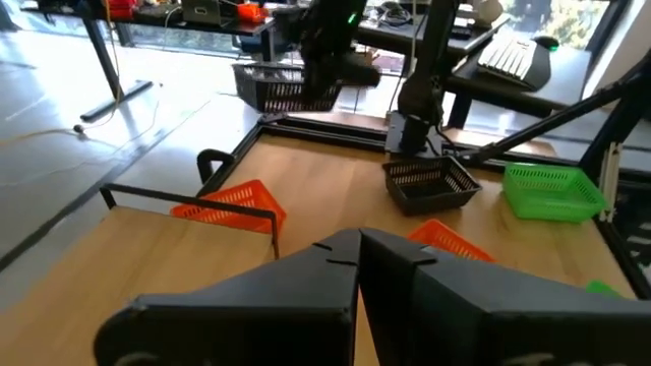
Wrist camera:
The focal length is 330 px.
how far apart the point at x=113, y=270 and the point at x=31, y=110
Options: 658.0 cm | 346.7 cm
346.7 cm
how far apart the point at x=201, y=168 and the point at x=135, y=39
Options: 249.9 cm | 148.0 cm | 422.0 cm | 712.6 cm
422.0 cm
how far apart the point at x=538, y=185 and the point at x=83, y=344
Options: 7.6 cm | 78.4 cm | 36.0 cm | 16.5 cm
78.4 cm
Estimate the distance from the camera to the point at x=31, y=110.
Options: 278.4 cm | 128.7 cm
278.4 cm
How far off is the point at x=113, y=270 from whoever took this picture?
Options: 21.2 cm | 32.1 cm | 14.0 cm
32.1 cm
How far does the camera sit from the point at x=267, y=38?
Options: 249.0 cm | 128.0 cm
249.0 cm
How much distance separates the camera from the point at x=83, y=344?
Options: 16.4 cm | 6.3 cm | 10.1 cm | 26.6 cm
26.6 cm
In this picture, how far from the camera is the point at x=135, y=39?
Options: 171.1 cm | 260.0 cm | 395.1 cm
395.1 cm
